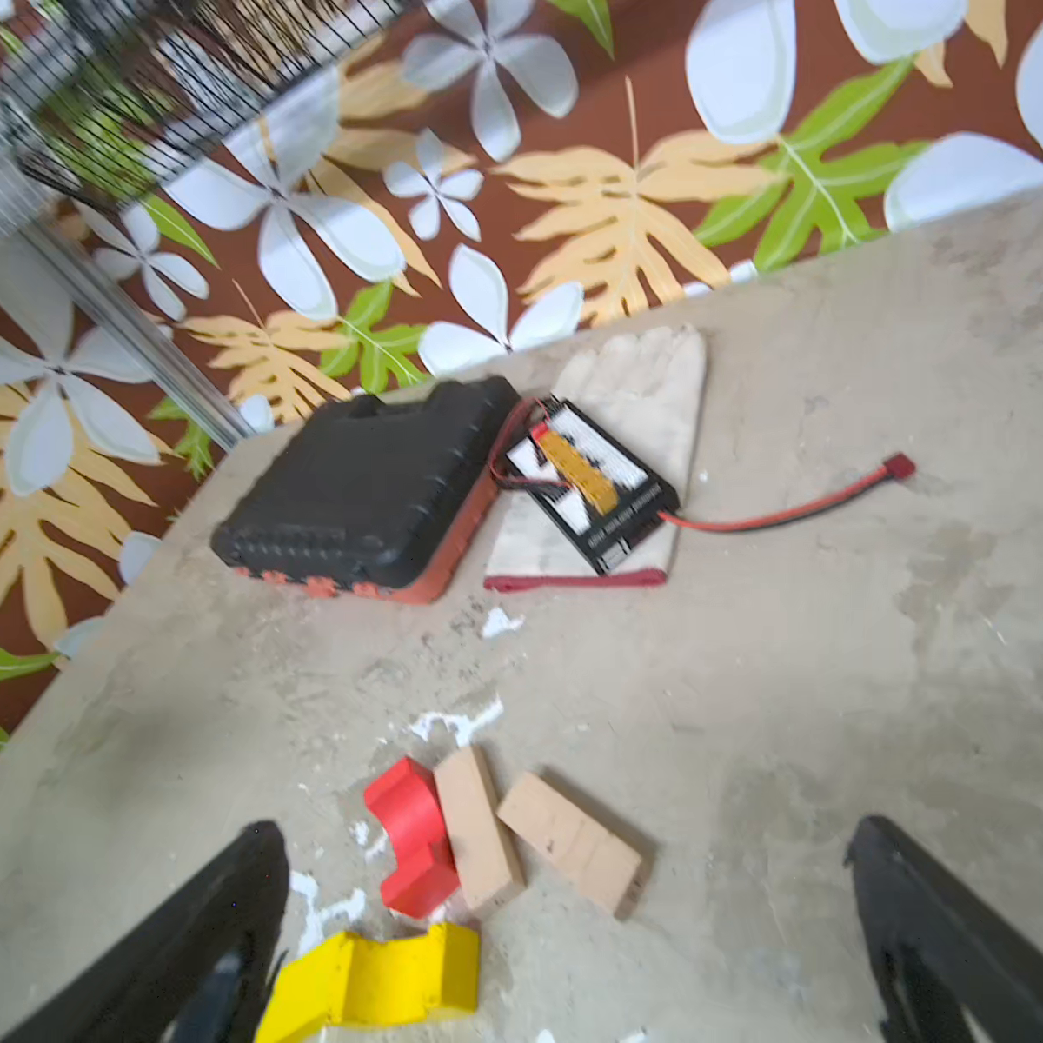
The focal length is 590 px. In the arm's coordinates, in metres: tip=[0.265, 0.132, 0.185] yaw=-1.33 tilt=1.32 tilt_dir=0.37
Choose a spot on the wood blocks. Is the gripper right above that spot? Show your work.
Wood blocks: pixel (477, 831)
Where the gripper would land: (782, 1032)
Gap right in the picture: about -0.125 m
Gap up in the picture: about 0.079 m
Picture right, in the arm's axes = (cos(yaw), sin(yaw)) = (cos(-1.33), sin(-1.33)) = (0.238, -0.971)
Picture up, in the arm's axes = (-sin(yaw), cos(yaw)) = (0.971, 0.238)
Move = gap right * picture right + gap up * picture up = -0.125 * (0.238, -0.971) + 0.079 * (0.971, 0.238) = (0.047, 0.140) m
Target = tip + move = (0.265, 0.132) + (0.047, 0.140) = (0.312, 0.272) m
Length of the move = sqrt(0.047^2 + 0.140^2) = 0.148 m
Lined up (within 0.02 m)? 0.148 >= 0.02, so no
